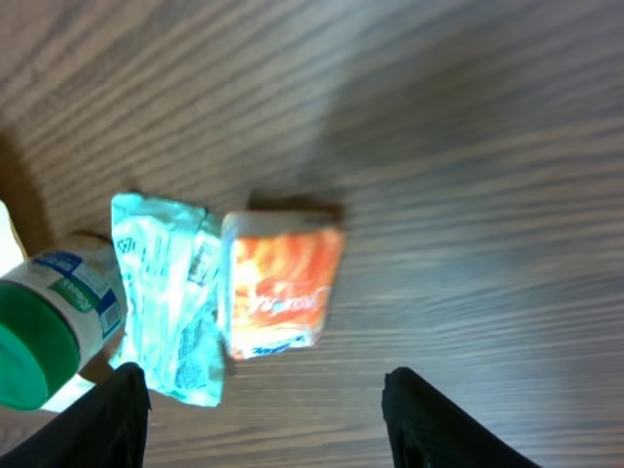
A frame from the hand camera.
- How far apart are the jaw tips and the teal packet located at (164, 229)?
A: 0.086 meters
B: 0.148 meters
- B
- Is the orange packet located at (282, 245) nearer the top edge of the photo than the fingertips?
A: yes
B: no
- A
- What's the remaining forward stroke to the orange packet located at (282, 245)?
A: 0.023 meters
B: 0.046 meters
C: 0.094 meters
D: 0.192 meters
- C
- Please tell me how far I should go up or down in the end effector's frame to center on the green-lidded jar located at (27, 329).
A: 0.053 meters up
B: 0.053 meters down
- B
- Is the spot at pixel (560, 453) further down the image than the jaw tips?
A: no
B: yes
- B
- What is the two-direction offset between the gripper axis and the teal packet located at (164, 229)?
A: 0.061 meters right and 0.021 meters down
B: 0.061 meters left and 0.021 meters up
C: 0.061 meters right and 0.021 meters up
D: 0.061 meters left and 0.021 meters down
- D
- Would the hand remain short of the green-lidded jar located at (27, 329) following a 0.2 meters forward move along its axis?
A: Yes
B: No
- B
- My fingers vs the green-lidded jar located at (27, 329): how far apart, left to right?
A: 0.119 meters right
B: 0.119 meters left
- B
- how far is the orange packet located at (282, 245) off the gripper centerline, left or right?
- 0.002 meters right
